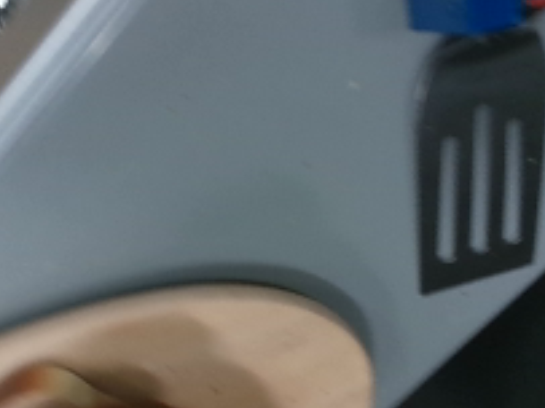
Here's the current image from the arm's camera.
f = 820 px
closest between pixel column 481, row 406 and pixel column 159, row 55 = Pixel column 159, row 55
lens-to-pixel column 30, row 310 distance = 24.6 centimeters
more remote of pixel column 395, row 267 and pixel column 334, row 111 = Pixel column 395, row 267
